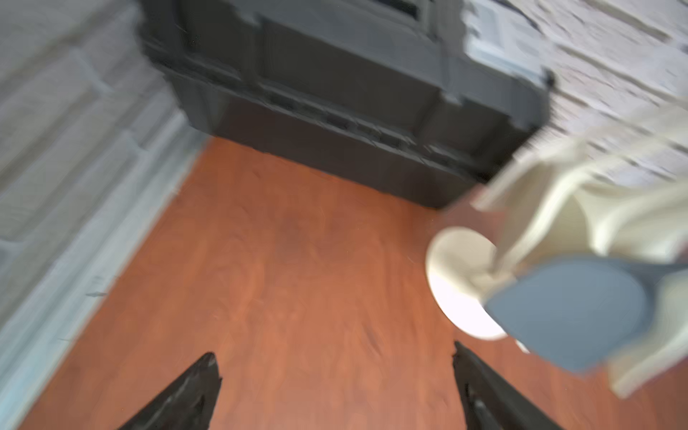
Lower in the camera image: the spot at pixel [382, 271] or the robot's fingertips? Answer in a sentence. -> The robot's fingertips are lower in the camera image.
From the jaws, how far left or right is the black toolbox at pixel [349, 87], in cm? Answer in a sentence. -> My estimate is 1.1 centimetres right.
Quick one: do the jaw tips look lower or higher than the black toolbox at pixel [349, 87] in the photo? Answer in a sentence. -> The jaw tips are lower in the photo.
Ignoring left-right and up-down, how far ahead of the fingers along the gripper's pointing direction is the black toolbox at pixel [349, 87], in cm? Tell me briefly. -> Something like 19.7 centimetres.
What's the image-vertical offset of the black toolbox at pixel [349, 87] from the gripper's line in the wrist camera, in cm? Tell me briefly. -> Just 9.1 centimetres up.
